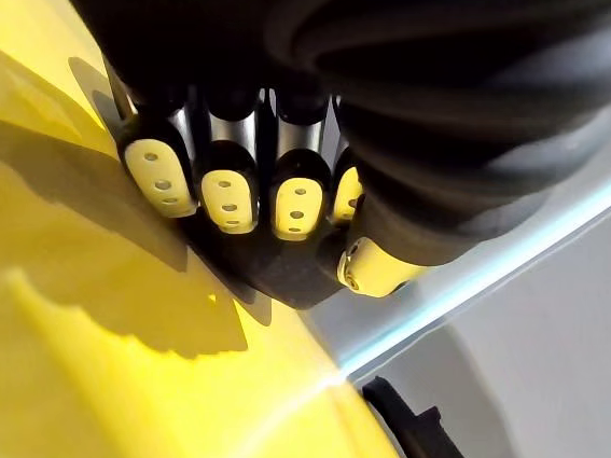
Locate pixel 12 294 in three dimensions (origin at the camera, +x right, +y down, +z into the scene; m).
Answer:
(-0.040, 0.009, 0.044)

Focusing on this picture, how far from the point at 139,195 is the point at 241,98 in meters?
0.04

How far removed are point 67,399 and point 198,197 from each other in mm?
65

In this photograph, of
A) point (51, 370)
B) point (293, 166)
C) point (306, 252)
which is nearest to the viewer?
point (51, 370)

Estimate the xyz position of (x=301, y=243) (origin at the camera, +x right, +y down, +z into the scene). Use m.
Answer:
(-0.002, 0.005, 0.115)

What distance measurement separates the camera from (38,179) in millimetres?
62

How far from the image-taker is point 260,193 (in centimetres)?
10.4

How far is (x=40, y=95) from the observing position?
0.270 ft

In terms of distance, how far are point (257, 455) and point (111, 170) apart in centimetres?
7.8

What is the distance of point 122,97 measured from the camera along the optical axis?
0.264ft

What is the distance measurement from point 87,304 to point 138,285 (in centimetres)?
1.4

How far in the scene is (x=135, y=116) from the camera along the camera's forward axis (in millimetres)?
78

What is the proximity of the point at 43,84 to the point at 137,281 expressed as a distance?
6.3 centimetres

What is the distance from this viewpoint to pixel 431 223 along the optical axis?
6.8 cm

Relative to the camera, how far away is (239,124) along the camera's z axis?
86 mm

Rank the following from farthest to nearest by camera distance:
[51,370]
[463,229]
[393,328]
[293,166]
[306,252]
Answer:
[393,328] > [306,252] > [293,166] > [463,229] > [51,370]

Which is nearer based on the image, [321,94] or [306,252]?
[321,94]

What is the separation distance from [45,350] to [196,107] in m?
0.06

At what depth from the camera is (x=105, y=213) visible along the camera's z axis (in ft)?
0.24

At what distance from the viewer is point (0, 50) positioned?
0.08 meters

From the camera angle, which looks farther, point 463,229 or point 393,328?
point 393,328

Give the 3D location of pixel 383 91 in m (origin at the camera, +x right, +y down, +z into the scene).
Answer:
(0.011, -0.020, 0.049)
